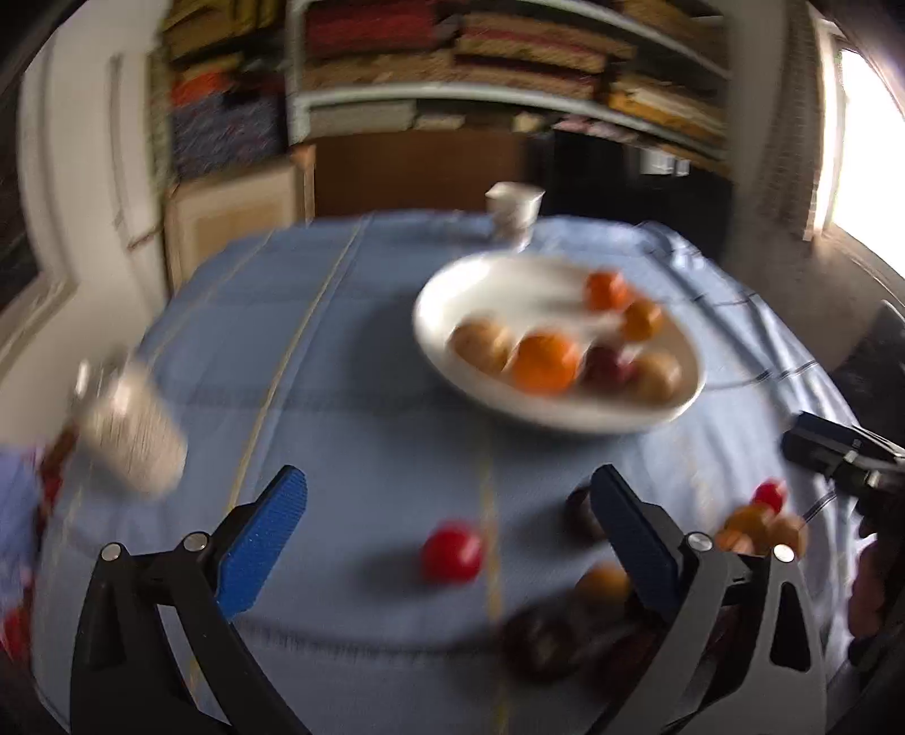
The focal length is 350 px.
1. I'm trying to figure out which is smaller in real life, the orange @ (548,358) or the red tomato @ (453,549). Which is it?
red tomato
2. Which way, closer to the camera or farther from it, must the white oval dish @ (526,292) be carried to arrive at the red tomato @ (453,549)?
closer
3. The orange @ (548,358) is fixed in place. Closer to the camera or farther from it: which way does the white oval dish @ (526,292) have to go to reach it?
closer
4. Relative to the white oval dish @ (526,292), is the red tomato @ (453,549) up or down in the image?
down
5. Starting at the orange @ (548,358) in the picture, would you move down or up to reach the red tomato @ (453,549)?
down
